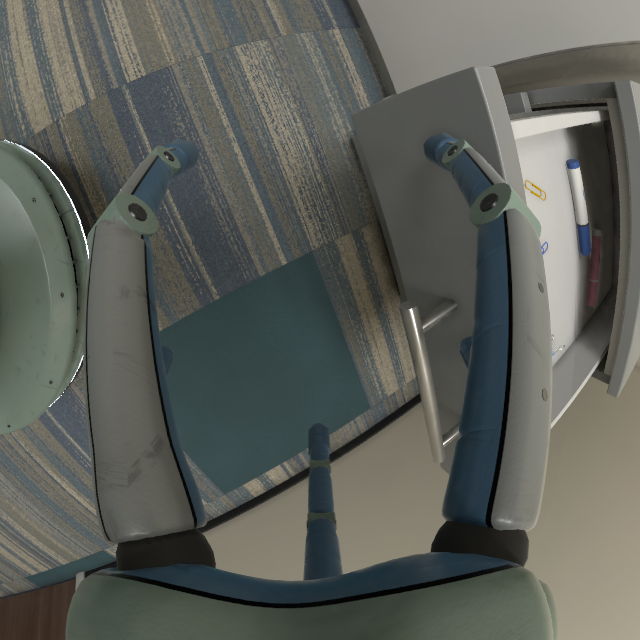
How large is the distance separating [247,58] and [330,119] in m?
0.233

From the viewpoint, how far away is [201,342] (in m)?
0.667

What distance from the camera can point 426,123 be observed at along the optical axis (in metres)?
0.150

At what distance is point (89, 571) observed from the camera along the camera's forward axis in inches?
26.73

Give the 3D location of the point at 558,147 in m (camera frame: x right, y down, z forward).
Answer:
(0.279, -0.202, 0.271)

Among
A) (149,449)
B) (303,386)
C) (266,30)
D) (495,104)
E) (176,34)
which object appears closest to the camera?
(149,449)

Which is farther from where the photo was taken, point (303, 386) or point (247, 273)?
point (303, 386)

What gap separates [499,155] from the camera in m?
0.123

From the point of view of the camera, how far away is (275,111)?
0.580 m

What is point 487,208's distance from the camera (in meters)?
0.065

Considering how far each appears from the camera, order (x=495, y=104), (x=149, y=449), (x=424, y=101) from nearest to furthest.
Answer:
(x=149, y=449) < (x=495, y=104) < (x=424, y=101)

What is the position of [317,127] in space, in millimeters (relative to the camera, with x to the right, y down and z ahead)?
(-5, -422, 627)

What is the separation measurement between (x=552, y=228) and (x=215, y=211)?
1.885 feet

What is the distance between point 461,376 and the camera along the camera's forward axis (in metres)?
0.249

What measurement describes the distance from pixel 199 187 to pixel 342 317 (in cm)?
44.8

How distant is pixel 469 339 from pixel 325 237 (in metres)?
0.574

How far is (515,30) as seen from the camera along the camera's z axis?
286 millimetres

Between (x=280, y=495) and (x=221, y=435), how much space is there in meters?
0.276

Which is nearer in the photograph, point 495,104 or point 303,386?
point 495,104

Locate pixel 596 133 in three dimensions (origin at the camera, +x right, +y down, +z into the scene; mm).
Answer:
(427, -288, 312)

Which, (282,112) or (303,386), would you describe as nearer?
(282,112)

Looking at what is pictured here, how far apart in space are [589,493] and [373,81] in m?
1.111

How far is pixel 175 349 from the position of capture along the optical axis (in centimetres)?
64.6
